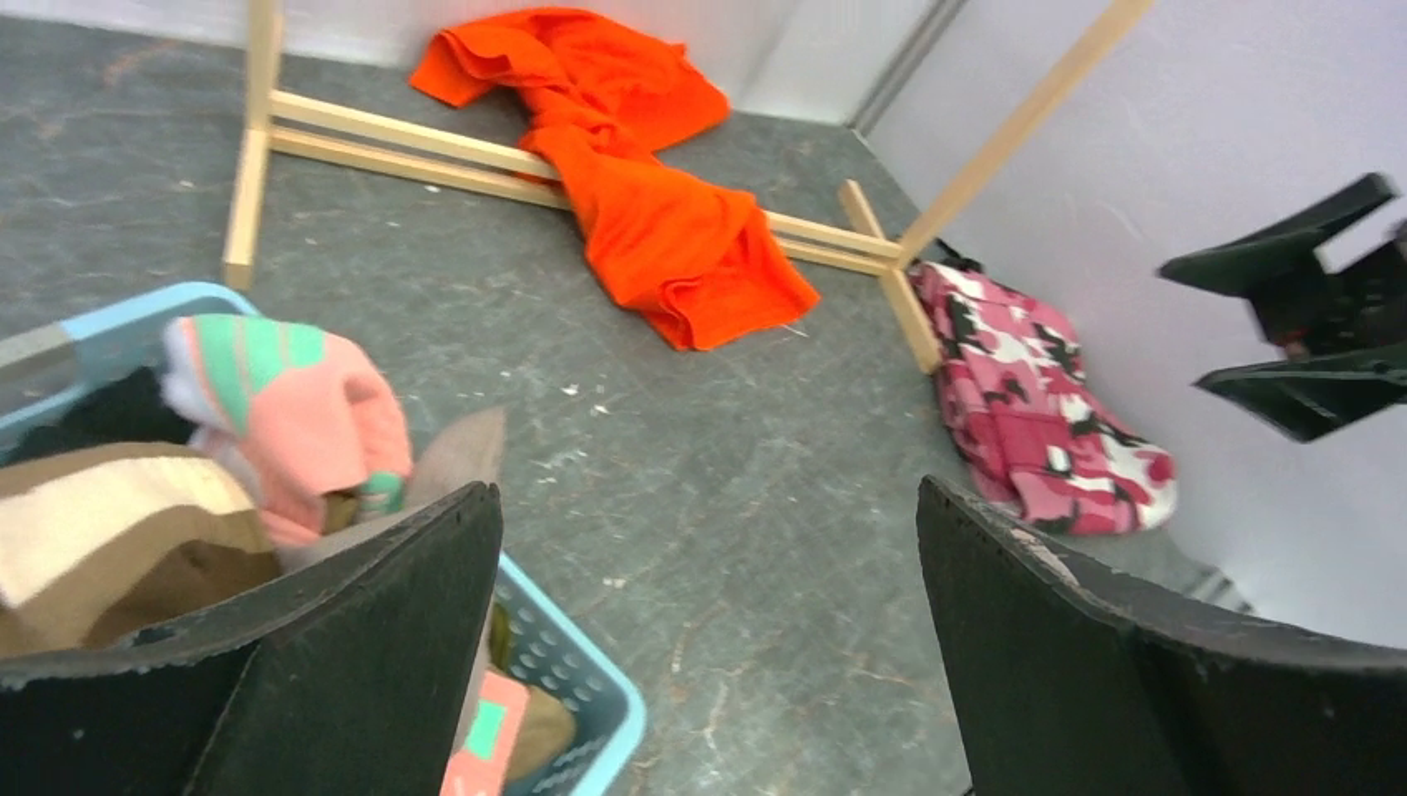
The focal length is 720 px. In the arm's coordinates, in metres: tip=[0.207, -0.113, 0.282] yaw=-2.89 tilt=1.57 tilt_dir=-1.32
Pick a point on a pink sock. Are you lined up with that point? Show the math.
Pink sock: pixel (307, 423)
Where the gripper would land if it went straight down: (491, 730)
Error right in the picture ~ -0.094 m
Error up in the picture ~ 0.070 m
Picture right, in the arm's axes = (cos(yaw), sin(yaw)) = (cos(-2.89), sin(-2.89)) = (-0.969, -0.249)
Picture up, in the arm's axes = (-sin(yaw), cos(yaw)) = (0.249, -0.969)
Move = error right * picture right + error up * picture up = -0.094 * (-0.969, -0.249) + 0.070 * (0.249, -0.969) = (0.109, -0.044) m
Goal = tip + move = (0.207, -0.113) + (0.109, -0.044) = (0.316, -0.157) m
Length of the move = sqrt(0.109**2 + (-0.044)**2) = 0.118 m
Lined up (within 0.02 m)? 0.118 >= 0.02, so no
